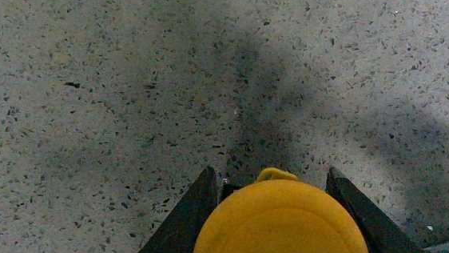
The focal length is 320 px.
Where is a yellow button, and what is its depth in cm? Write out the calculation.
Position in the image: (280, 238)
Edge pixels: (198, 238), (363, 238)
Apparent size = 363 − 198 = 165 px
Physical size ≈ 3.5 cm
Distance = focal length × physical size / apparent size = 320 × 3.5 / 165 = 6.8 cm
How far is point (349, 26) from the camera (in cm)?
15.8
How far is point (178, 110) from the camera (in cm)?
14.3
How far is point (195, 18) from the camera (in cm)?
15.7
